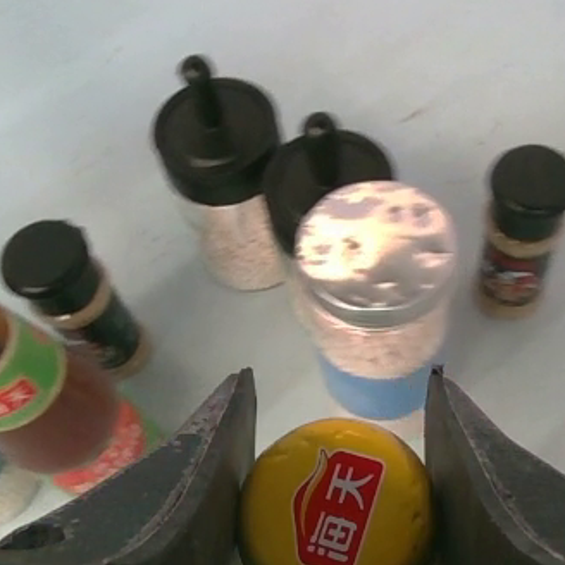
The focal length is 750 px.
1. Estimate the distance between the camera and the tiny dark jar near 533,176.
around 333 millimetres
2. between the black-lidded jar near 50,271 and the yellow cap near 335,538 which is further from camera
the black-lidded jar
3. Judging by the image, how wide do you think the tiny dark jar near 533,176 is?
around 32 millimetres
